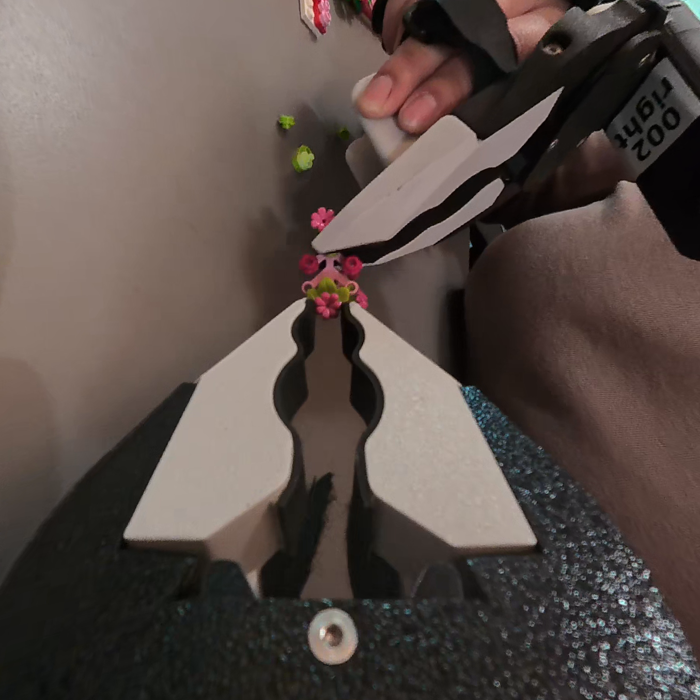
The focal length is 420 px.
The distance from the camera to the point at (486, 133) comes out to 140 mm.
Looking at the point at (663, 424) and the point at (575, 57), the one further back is the point at (663, 424).
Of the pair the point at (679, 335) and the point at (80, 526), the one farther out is the point at (679, 335).
